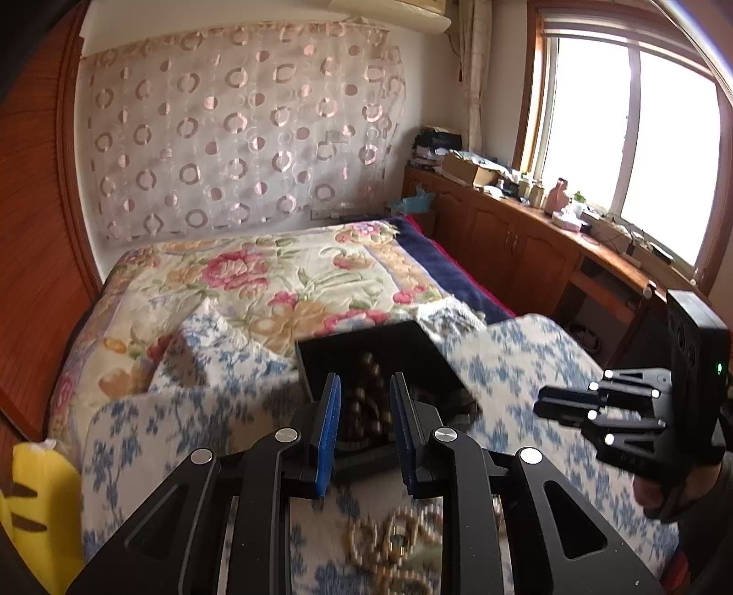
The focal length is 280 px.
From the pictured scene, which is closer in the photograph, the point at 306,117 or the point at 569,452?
the point at 569,452

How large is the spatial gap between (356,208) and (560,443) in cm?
205.6

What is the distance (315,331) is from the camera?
0.739 metres

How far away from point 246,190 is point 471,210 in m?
1.463

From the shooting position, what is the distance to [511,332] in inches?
14.90

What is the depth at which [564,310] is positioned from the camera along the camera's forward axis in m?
1.231

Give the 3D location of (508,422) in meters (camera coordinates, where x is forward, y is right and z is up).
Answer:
(0.257, 0.152, -0.119)

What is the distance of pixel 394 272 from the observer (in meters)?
1.059

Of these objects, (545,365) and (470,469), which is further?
(545,365)

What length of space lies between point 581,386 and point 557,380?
0.149 ft

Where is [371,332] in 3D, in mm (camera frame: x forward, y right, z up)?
(277, 5, -21)

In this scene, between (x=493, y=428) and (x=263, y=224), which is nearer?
(x=493, y=428)

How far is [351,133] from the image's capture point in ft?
5.551

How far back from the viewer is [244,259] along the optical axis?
103.6 centimetres

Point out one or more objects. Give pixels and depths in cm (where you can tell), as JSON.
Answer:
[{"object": "yellow toy", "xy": [42, 503]}, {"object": "wooden cabinet", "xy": [526, 242], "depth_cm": 126.0}, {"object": "box", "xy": [412, 347], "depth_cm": 29.4}]

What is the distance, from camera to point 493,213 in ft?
4.633

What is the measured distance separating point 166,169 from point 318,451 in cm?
201.5

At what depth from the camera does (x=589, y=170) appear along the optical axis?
3.780 feet
